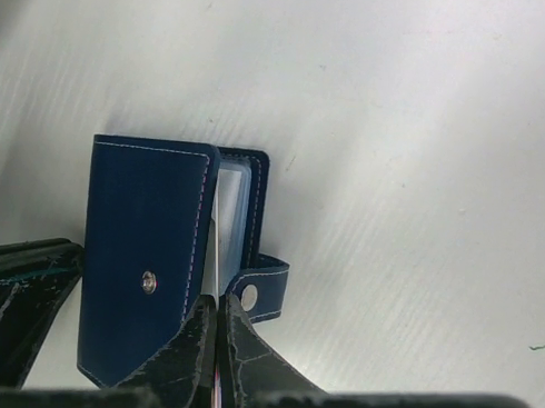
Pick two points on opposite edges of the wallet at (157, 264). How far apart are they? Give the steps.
Actual span ≈ 8.4 cm
Edges: (84, 259), (287, 274)
Span in pixels = √((287 − 84)² + (274 − 259)²) = 204 px
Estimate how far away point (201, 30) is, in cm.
20.0
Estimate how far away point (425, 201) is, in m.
0.189
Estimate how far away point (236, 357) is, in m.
0.093
